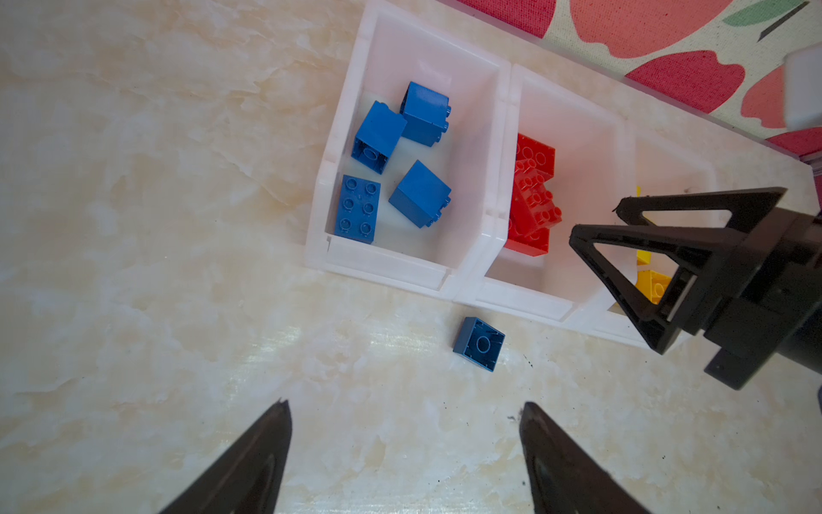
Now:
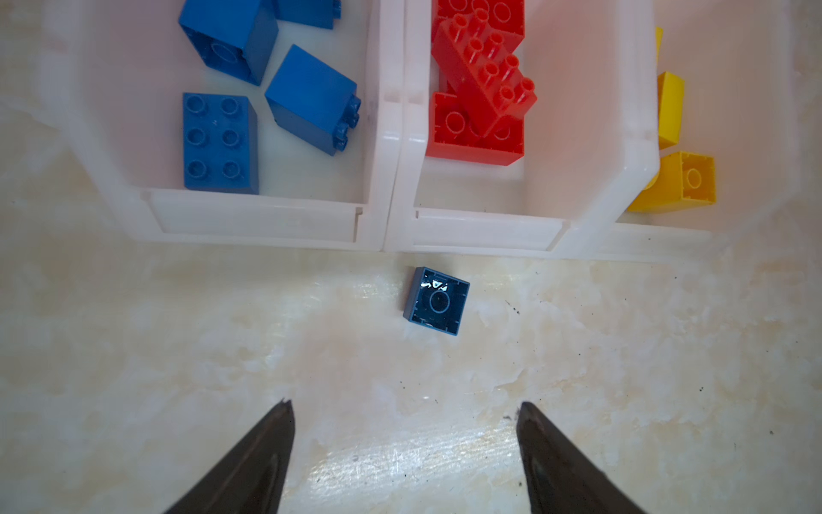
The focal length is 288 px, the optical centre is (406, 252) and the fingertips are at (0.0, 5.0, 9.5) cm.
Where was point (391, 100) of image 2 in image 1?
[488, 213]
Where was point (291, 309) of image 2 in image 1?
[376, 330]
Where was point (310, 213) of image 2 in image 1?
[419, 267]
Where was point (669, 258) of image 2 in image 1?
[642, 345]
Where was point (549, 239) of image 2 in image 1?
[562, 313]
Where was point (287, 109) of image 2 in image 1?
[407, 198]
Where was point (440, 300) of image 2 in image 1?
[484, 343]
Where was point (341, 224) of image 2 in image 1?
[434, 278]
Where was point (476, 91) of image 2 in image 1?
[523, 207]
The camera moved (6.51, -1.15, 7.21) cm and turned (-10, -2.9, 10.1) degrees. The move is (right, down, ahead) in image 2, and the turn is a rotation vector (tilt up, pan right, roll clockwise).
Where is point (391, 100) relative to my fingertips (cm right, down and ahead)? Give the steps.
Same point in image 1: (488, 213)
Lens distortion: small
With the camera's turn undone = (488, 213) rotated by (10, 2.9, -10.1) degrees = (495, 143)
Parallax in x = 495 − 391 = 104 px
Pixels from centre = 495 − 406 = 89 px
Depth = (focal length × move right − pixels from centre × move ahead) / parallax = (288 × 6.51 − 89 × 7.21) / 104 = (1874.88 − 641.69) / 104 = 1233.19 / 104 = 11.9 cm
Right of the camera ≈ -0.6 cm
Down from the camera ≈ -6.0 cm
From the fingertips = (right, down, depth) − fingertips = (-0.6, -6.0, 11.9) − (0.0, 5.0, 9.5) = (-0.6, -11.0, 2.4) cm
Would the fingertips close on that exact spot? no
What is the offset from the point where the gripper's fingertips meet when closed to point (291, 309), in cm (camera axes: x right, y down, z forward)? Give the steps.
Same point in image 1: (376, 330)
Lens distortion: small
With the camera's turn undone = (376, 330) rotated by (10, 2.9, -10.1) degrees = (401, 281)
Parallax in x = 401 − 291 = 110 px
Pixels from centre = 401 − 406 = -5 px
Depth = (focal length × move right − pixels from centre × move ahead) / parallax = (288 × 6.51 − (-5) × 7.21) / 110 = (1874.88 − (-36.05)) / 110 = 1910.93 / 110 = 17.4 cm
Right of the camera ≈ -6.9 cm
Down from the camera ≈ 3.2 cm
From the fingertips = (right, down, depth) − fingertips = (-6.9, 3.2, 17.4) − (0.0, 5.0, 9.5) = (-6.9, -1.8, 7.9) cm
Would the fingertips close on that exact spot? no
